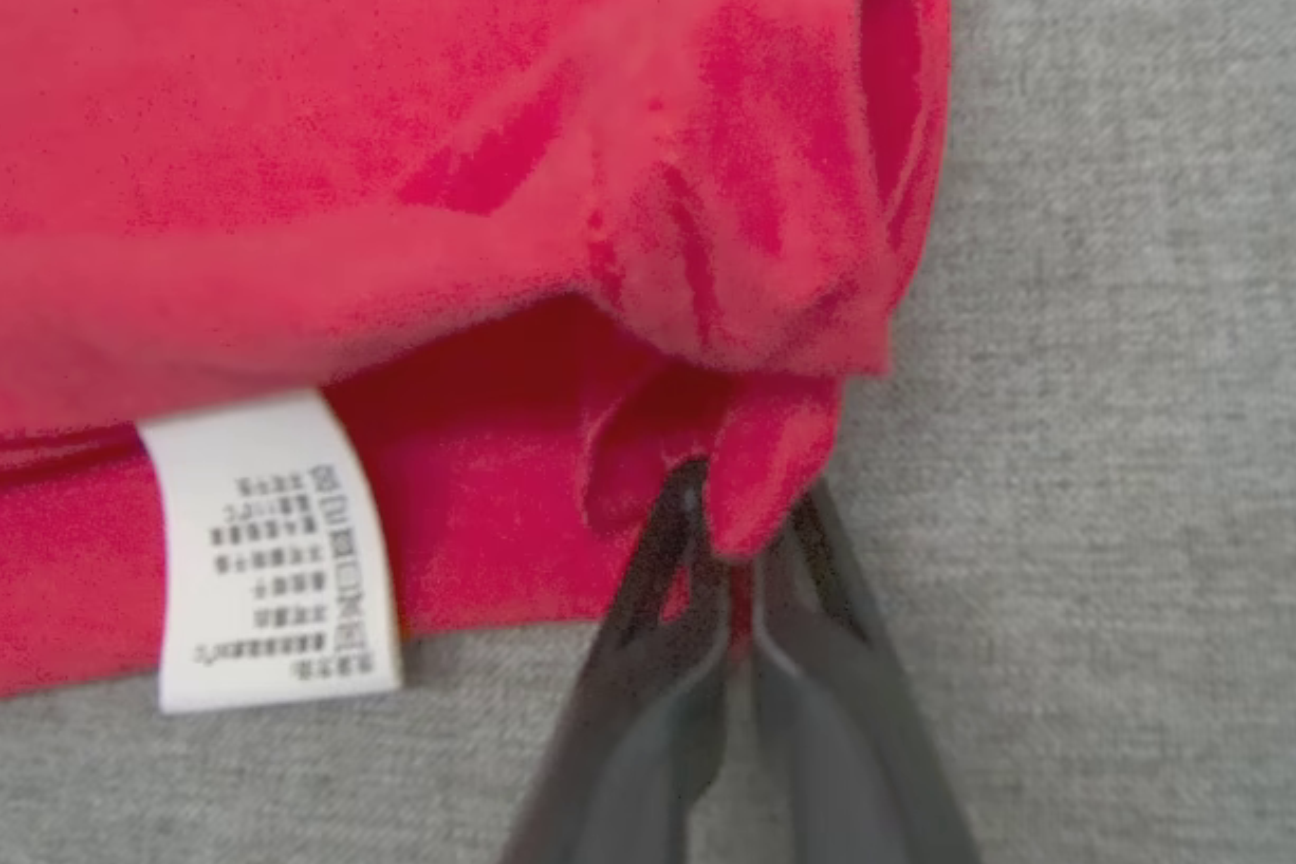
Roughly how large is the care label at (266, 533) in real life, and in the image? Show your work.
True size ~ 3.0 cm
Edges: (253, 405), (283, 701)
Apparent size = sqrt((283 - 253)**2 + (701 - 405)**2) = 298 px
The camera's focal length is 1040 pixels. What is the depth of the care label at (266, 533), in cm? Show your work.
Depth = focal length * true size / apparent size = 1040 * 3.0 / 298 = 10.5 cm
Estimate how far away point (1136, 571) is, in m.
0.09
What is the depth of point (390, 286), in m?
0.09
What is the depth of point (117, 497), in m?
0.12
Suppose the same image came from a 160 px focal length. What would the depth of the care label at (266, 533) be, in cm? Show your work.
Depth = focal length * true size / apparent size = 160 * 3.0 / 298 = 1.6 cm
